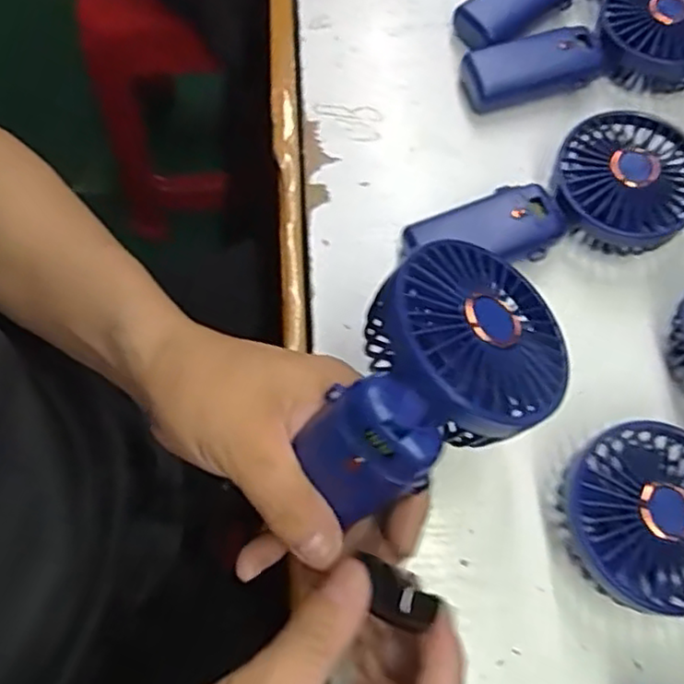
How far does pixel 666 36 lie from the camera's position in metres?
0.43

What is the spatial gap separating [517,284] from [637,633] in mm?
189

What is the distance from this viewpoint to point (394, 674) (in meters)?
0.28

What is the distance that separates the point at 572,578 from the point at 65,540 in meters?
0.27

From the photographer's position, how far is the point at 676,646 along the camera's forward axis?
13.69 inches

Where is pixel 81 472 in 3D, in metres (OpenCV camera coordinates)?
(-0.151, 0.073, 0.399)

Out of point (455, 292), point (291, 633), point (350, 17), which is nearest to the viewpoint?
point (291, 633)

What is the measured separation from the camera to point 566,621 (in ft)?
1.15

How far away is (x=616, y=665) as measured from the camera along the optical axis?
346mm

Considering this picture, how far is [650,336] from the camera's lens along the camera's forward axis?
402 mm

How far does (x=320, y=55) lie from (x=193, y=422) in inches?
12.68

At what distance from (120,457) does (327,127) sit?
255 millimetres

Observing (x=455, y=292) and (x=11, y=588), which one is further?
(x=11, y=588)

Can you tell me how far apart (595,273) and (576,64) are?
0.479 feet

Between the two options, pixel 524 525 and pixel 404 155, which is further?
pixel 404 155

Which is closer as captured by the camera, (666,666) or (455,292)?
(455,292)

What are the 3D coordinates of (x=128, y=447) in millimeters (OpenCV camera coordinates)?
(-134, 64, 431)

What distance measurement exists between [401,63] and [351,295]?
0.19 metres

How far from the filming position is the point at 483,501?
370 mm

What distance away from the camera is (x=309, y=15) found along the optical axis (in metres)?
0.49

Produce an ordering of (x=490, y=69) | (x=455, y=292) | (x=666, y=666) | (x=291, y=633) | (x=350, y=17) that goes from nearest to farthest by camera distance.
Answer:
(x=291, y=633) < (x=455, y=292) < (x=666, y=666) < (x=490, y=69) < (x=350, y=17)

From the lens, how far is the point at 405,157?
44.3 cm

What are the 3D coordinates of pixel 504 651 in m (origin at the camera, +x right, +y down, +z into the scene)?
(0.080, 0.149, 0.345)
